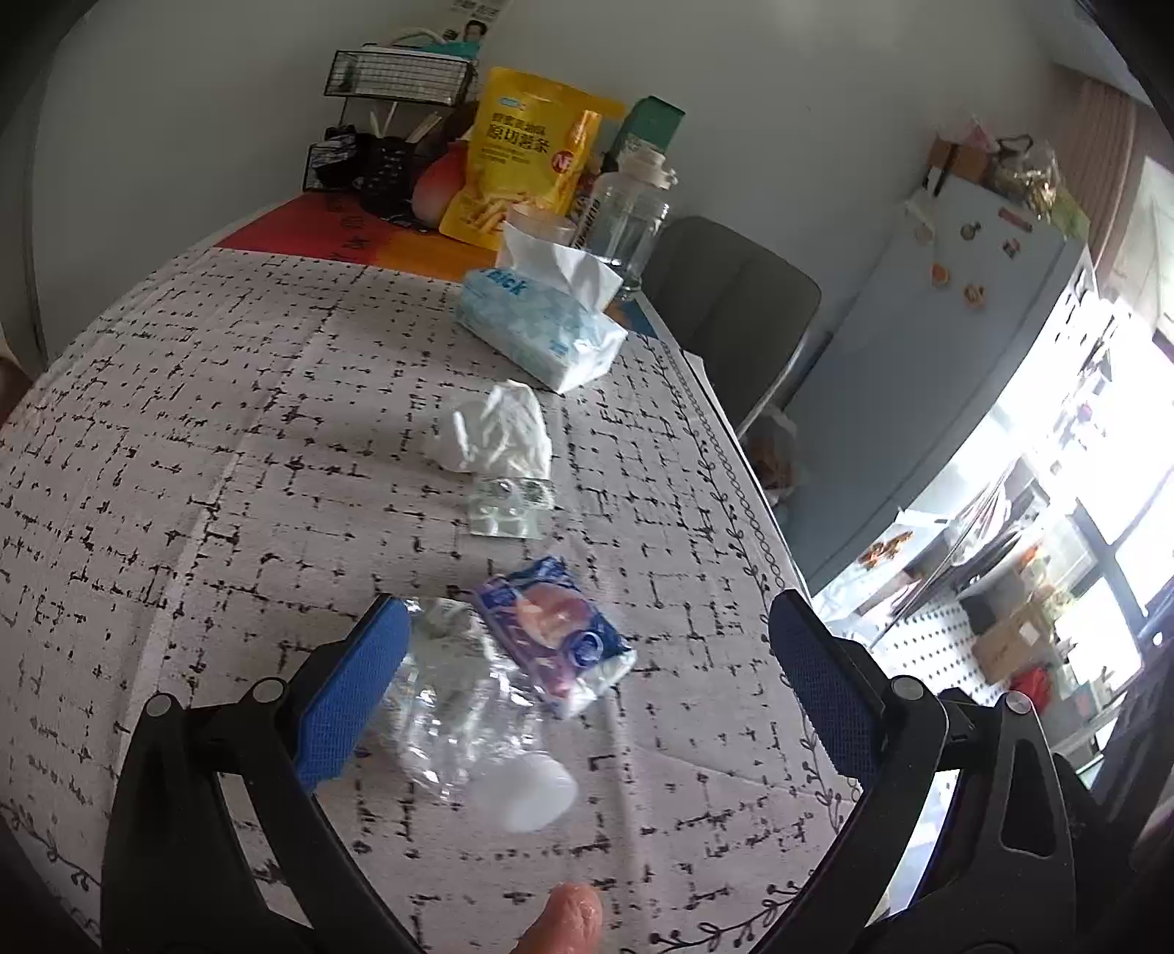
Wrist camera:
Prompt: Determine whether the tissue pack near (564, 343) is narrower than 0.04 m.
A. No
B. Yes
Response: A.

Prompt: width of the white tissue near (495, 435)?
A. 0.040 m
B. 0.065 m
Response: B.

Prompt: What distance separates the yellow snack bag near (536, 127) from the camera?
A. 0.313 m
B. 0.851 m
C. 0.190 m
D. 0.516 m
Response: D.

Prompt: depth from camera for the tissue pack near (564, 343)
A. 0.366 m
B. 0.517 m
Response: A.

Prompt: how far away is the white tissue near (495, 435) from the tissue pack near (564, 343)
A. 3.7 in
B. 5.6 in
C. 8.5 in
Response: B.

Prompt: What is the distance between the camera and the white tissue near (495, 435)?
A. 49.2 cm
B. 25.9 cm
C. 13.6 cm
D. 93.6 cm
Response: B.

